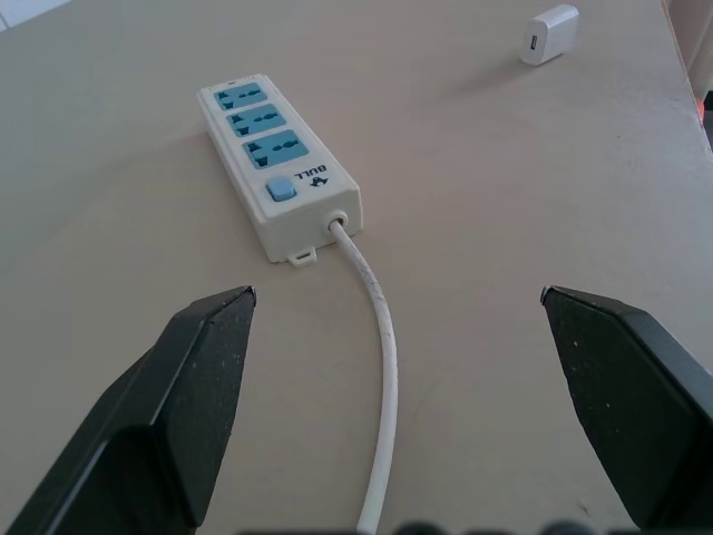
[INFO] lens-to-surface at column 193, row 326 distance: 73 mm.
[INFO] camera-to-surface at column 176, row 503 distance: 65 mm.
[INFO] viewer distance to the surface at column 588, row 350: 84 mm.
[INFO] the surface at column 569, row 90 camera depth: 353 mm.
[INFO] line length the surface at column 569, row 90 to the surface at column 176, row 503: 395 mm.
[INFO] the surface at column 419, row 153 depth value: 309 mm.
[INFO] the surface at column 243, row 109 depth from viewpoint: 289 mm.
[INFO] the surface at column 541, row 134 distance from viewpoint: 315 mm.
